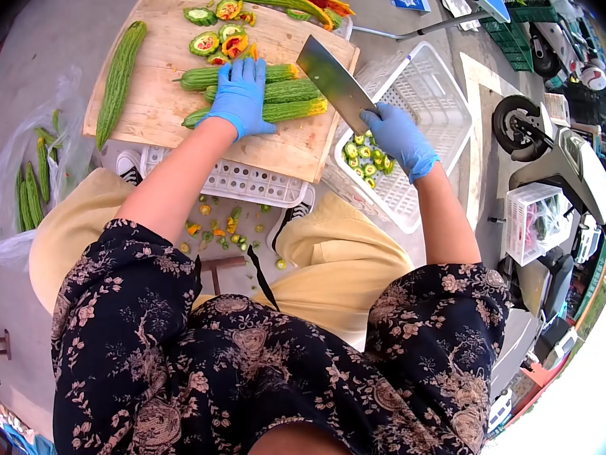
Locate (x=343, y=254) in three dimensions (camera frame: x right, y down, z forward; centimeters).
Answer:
(8.5, 5.4, 49.8)

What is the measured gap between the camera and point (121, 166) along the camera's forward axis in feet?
2.037

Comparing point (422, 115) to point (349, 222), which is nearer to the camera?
point (349, 222)

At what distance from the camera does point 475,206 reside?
1.229 m

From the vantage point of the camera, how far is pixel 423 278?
0.992 feet

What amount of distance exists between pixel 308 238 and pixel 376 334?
15.98 inches

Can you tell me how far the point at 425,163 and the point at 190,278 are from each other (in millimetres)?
330

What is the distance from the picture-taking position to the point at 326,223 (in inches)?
26.54

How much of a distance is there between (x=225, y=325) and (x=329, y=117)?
42.0 centimetres

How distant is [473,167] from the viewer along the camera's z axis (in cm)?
113.5

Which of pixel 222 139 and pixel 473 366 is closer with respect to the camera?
pixel 473 366

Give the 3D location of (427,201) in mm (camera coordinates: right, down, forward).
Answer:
(166, -37, 295)

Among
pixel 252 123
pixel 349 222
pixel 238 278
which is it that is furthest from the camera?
pixel 238 278

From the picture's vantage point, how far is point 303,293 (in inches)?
18.11

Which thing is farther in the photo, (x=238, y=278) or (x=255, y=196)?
(x=238, y=278)

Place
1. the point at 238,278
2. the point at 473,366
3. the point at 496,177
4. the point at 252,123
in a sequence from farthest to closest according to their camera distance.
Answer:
the point at 496,177 → the point at 238,278 → the point at 252,123 → the point at 473,366

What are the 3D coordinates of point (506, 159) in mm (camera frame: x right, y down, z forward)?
(1420, -517, 1205)

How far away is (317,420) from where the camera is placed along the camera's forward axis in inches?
5.46

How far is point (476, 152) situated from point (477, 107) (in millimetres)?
287

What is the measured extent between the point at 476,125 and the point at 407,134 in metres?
1.259

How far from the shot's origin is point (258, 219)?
830 mm

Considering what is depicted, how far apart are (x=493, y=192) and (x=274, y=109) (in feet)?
5.374

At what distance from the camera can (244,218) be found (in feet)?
2.693
